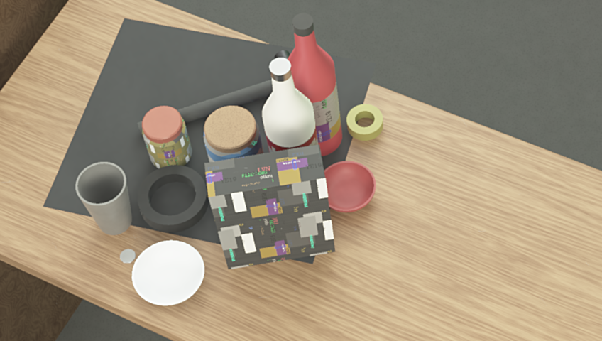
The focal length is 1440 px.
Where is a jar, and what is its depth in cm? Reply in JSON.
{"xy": [166, 137], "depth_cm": 222.9}
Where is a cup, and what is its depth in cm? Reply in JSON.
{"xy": [104, 190], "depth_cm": 224.3}
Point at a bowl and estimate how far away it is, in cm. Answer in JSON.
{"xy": [349, 186], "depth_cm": 225.8}
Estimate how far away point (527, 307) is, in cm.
212.5
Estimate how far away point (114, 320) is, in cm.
313.0
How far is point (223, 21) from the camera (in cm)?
354.2
